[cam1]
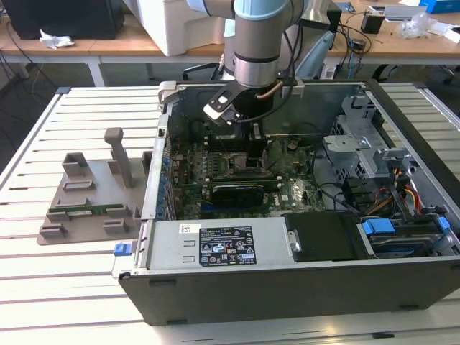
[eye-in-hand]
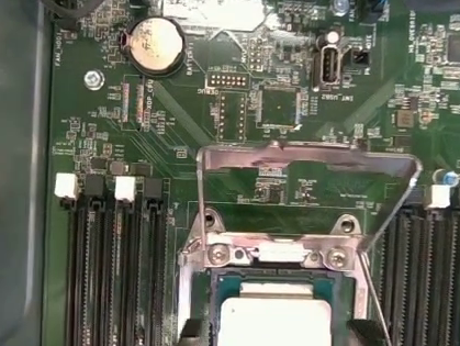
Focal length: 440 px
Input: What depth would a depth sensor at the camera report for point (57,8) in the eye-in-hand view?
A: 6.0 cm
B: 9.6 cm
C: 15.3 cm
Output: C
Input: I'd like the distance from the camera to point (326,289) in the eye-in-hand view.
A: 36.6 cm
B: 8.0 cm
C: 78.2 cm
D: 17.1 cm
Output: D
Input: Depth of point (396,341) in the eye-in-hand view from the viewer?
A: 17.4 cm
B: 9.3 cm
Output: A
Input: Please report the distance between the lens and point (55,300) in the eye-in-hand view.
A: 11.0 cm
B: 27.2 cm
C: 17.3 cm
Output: C
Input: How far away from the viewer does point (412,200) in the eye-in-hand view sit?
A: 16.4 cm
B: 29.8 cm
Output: A
